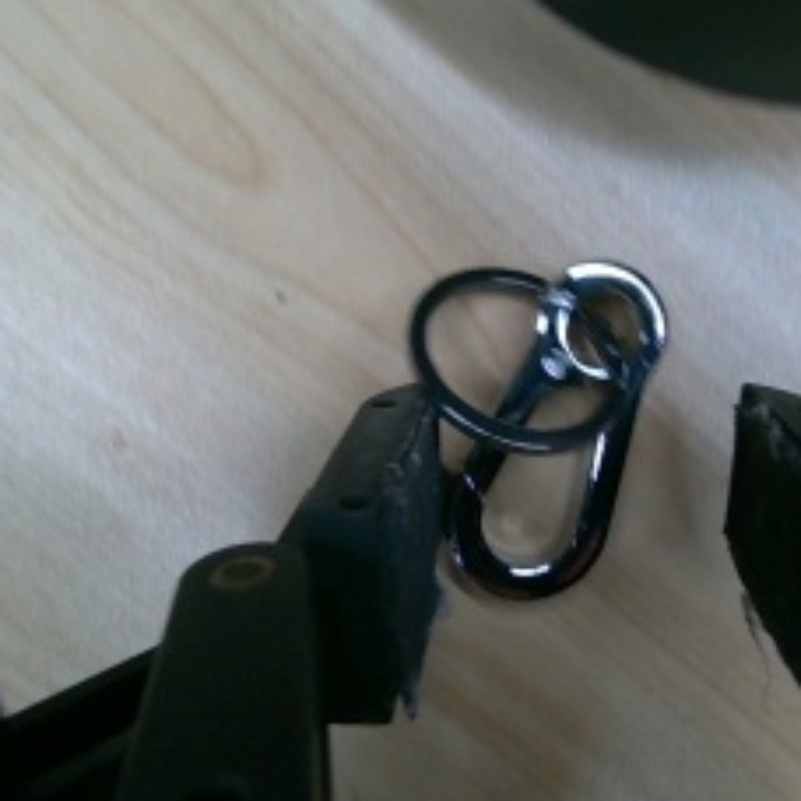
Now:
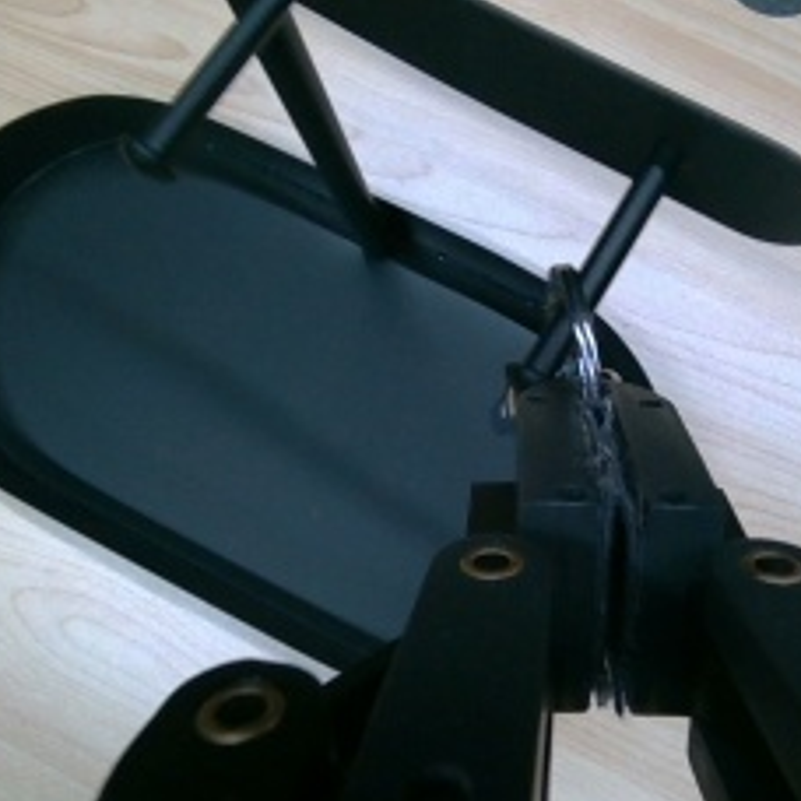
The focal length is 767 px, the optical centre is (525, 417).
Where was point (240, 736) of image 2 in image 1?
on the gripper
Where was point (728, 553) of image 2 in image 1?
on the gripper
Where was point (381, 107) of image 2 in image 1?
out of view
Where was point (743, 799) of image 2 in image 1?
on the gripper
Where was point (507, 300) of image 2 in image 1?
out of view
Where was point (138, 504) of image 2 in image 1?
out of view
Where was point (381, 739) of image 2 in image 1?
on the gripper
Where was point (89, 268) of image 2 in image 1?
out of view
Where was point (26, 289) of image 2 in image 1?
out of view
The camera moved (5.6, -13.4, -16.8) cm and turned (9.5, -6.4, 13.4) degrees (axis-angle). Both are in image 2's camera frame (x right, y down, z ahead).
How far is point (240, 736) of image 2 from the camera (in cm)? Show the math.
In image 1: it moves with the camera, so can't triangulate
Depth by eye ~ 5.6 cm
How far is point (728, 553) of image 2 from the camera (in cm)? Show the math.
In image 1: it moves with the camera, so can't triangulate
Depth by eye ~ 7.8 cm
